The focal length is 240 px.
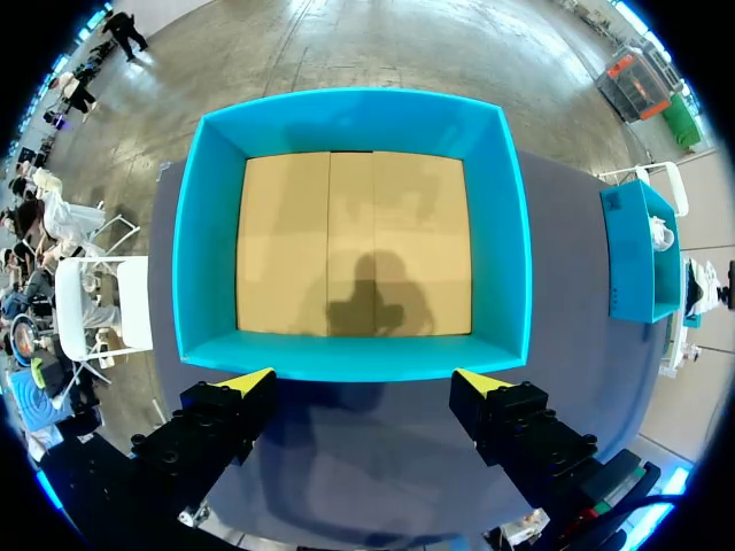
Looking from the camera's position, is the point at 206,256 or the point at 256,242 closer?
the point at 206,256

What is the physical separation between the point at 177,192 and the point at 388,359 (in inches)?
18.48

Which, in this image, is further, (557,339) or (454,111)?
(557,339)

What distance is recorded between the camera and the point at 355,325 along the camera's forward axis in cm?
33.9

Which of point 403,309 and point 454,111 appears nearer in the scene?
point 454,111

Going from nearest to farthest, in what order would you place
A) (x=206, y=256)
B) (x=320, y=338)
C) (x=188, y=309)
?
1. (x=188, y=309)
2. (x=206, y=256)
3. (x=320, y=338)

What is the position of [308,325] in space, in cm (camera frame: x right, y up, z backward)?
(-8.2, -6.3, -33.9)

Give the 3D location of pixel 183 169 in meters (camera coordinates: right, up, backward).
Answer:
(-0.356, 0.219, -0.338)

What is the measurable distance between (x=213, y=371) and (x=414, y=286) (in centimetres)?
36.4

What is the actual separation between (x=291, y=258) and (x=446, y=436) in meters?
0.391

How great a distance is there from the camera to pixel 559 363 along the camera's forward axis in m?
0.345

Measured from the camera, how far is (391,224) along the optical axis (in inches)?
13.35

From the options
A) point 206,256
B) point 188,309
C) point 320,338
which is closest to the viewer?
point 188,309

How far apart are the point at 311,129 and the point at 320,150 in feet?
0.190

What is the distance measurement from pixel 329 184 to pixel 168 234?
322 mm

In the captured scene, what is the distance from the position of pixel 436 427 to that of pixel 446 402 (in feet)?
0.170

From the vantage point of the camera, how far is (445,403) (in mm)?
343

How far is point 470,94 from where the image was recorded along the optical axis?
1118mm

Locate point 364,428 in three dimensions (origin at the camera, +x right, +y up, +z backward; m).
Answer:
(-0.001, -0.239, -0.343)

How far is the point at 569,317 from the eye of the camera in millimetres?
346

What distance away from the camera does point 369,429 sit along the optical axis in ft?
1.125

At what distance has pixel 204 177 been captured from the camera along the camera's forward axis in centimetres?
23.5

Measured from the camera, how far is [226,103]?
1112mm
